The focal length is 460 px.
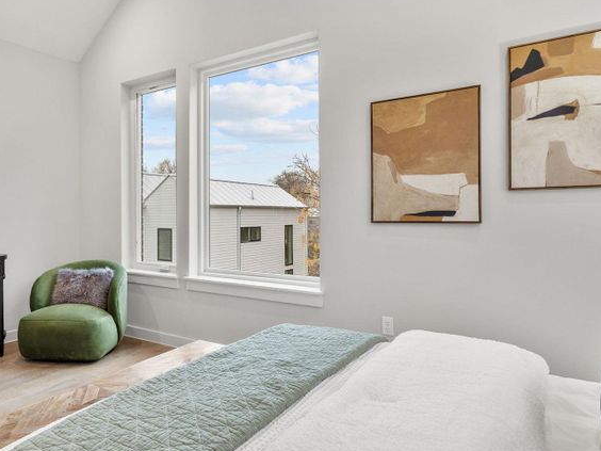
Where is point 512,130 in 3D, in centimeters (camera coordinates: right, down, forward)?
(109, -50, 257)

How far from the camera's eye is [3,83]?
3836 millimetres

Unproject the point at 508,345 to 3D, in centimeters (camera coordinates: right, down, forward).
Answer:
(74, 43, 177)

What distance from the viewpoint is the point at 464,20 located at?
8.83 feet

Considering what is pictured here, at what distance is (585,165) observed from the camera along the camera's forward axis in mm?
2432

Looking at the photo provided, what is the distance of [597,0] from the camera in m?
2.42

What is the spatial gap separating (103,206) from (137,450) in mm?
3757

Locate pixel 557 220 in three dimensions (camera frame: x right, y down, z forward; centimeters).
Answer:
(128, -3, 251)

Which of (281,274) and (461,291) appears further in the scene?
(281,274)

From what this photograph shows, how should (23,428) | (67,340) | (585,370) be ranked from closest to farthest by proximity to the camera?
(23,428)
(585,370)
(67,340)

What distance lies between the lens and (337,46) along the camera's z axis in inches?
121

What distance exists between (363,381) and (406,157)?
177 centimetres

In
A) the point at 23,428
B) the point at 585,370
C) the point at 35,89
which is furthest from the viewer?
the point at 35,89

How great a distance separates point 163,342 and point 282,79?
2452mm

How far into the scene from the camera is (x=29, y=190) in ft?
13.2

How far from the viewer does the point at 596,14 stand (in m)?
2.42

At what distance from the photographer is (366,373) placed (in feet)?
4.68

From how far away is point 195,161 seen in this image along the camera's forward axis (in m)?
3.82

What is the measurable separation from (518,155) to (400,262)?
2.85ft

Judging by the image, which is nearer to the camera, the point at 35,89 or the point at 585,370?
the point at 585,370

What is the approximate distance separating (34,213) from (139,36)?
76.7 inches

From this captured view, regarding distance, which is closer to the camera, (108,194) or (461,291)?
(461,291)

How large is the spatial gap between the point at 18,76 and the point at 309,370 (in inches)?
160
